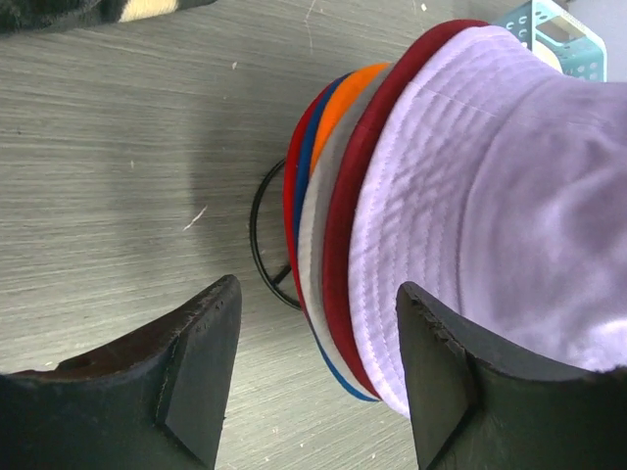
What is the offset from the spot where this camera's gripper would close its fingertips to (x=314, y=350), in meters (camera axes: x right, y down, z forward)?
(0.000, 0.082, 0.222)

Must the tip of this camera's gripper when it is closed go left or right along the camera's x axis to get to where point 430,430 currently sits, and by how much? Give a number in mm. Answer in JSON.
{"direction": "right", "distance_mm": 27}

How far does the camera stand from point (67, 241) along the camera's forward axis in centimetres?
25.9

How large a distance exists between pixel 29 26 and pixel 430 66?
185 millimetres

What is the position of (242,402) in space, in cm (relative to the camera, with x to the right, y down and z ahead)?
(-5.5, 13.1, 32.9)

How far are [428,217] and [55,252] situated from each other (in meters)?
0.218

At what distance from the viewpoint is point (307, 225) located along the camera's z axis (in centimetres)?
21.0

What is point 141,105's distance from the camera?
28.6 centimetres

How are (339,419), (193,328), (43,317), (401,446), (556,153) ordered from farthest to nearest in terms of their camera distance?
(401,446)
(339,419)
(43,317)
(556,153)
(193,328)

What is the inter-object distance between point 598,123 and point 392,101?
3.36 inches

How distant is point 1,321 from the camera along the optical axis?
0.784 ft

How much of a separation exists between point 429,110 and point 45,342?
251mm

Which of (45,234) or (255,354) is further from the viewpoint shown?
(255,354)

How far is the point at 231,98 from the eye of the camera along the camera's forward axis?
1.068ft

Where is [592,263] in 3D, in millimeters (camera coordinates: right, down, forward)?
(97, 10, 143)

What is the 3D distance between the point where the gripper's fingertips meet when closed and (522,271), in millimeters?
80

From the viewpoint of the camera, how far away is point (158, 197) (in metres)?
0.292

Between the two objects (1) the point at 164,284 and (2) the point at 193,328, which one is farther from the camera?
(1) the point at 164,284

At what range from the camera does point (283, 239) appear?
0.353 meters

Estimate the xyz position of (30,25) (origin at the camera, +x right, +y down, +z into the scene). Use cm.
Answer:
(-12.8, -9.5, 19.3)

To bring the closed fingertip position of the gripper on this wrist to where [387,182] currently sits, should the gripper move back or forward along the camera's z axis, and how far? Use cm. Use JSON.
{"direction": "forward", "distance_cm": 4.4}

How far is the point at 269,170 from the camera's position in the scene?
346mm

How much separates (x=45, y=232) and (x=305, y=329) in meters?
0.207

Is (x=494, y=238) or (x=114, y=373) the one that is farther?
(x=494, y=238)

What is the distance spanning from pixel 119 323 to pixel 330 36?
29.9 centimetres

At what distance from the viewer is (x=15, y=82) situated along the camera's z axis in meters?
0.244

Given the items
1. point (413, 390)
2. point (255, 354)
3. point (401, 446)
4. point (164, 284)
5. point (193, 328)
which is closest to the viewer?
point (193, 328)
